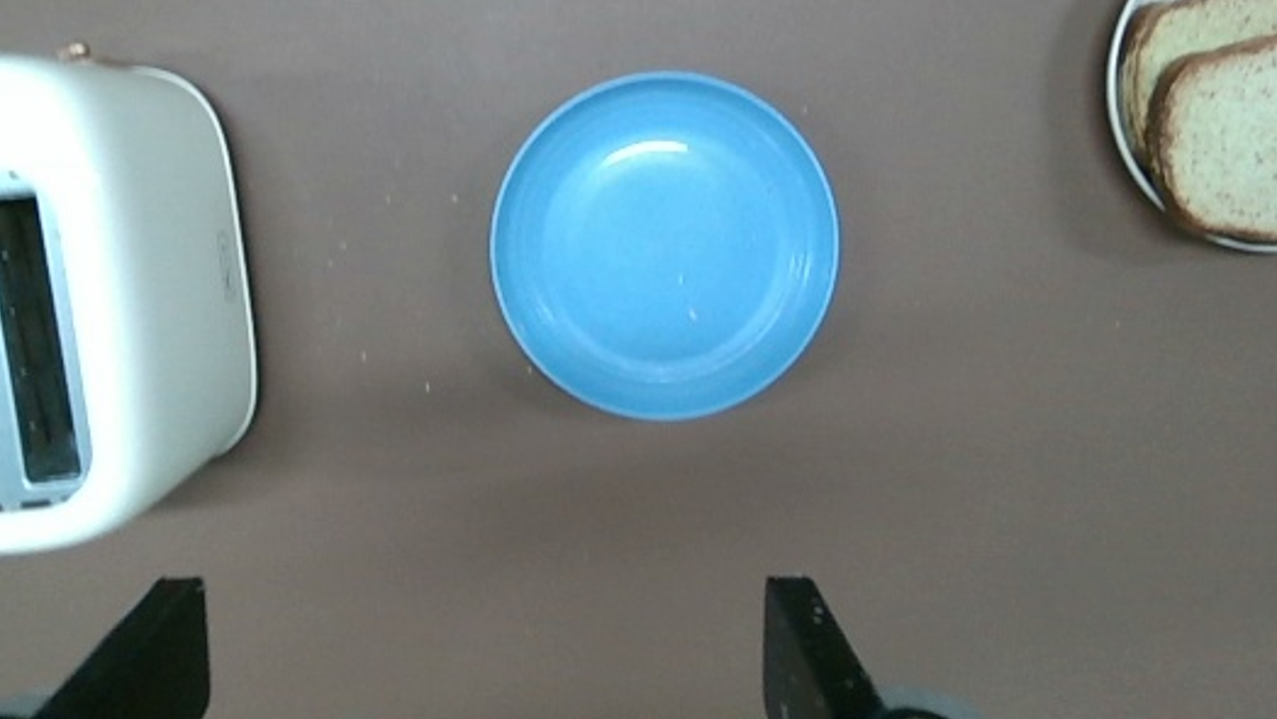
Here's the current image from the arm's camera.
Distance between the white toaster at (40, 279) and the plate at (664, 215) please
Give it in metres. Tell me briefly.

Straight line: 0.327 metres.

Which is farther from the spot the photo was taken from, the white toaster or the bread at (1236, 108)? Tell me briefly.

Farther: the bread

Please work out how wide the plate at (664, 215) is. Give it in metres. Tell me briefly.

Best guess: 0.197 metres.

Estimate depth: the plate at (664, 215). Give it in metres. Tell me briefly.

It's 0.552 metres away.

